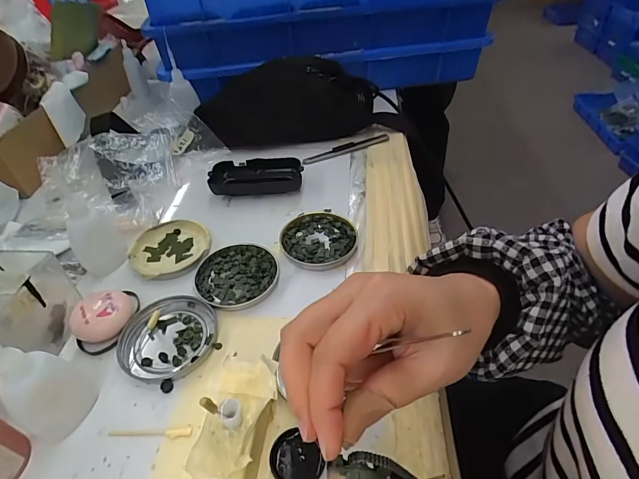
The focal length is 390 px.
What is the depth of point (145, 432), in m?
0.271
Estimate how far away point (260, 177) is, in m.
0.465
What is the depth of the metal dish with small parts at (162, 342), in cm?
33.0
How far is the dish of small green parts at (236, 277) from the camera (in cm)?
37.4
